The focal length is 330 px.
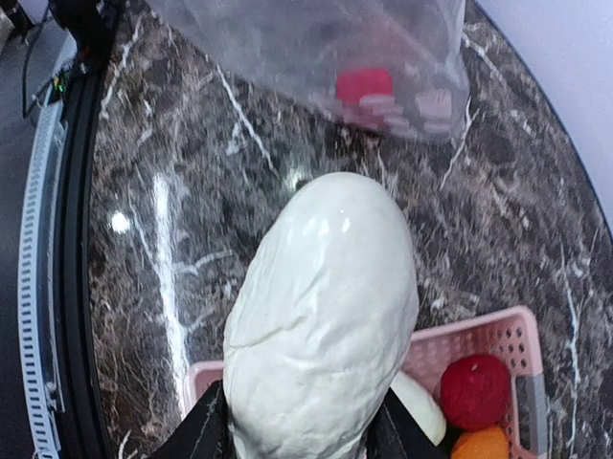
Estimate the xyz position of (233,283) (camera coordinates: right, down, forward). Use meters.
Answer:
(-0.065, 0.054, 0.326)

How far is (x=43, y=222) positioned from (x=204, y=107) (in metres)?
0.268

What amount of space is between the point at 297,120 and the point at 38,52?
0.602 metres

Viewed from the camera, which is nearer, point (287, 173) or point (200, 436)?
point (200, 436)

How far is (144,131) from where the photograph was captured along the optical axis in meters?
0.387

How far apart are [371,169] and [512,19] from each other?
474 millimetres

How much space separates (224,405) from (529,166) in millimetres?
463

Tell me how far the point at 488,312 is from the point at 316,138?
0.281 metres

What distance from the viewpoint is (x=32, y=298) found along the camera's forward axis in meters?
0.315

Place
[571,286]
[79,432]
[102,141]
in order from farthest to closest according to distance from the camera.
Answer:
[102,141]
[571,286]
[79,432]

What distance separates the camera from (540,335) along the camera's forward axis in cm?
29.9

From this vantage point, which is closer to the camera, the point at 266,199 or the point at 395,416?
the point at 395,416

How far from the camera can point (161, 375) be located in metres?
0.295

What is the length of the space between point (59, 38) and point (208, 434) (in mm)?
773

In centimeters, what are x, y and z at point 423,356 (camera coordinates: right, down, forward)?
(12.6, 12.6, 29.5)

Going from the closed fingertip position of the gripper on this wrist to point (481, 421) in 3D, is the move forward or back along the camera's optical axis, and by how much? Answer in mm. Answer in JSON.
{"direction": "forward", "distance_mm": 128}

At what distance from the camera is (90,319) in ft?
1.021

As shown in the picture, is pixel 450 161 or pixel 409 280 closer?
pixel 409 280

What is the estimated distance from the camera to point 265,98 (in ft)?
1.309

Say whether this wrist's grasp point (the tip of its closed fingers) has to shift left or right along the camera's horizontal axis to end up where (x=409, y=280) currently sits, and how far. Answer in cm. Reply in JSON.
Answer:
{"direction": "right", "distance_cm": 2.5}

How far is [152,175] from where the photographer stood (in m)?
0.366

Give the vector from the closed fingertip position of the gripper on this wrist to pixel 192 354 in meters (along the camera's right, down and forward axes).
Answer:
(-0.107, 0.073, 0.209)

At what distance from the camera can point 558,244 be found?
1.092 feet

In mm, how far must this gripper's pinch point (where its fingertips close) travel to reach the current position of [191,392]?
161

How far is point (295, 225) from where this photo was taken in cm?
7.6

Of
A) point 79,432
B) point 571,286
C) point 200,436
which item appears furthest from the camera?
point 571,286

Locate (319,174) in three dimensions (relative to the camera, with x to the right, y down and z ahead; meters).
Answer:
(0.024, -0.062, 0.363)
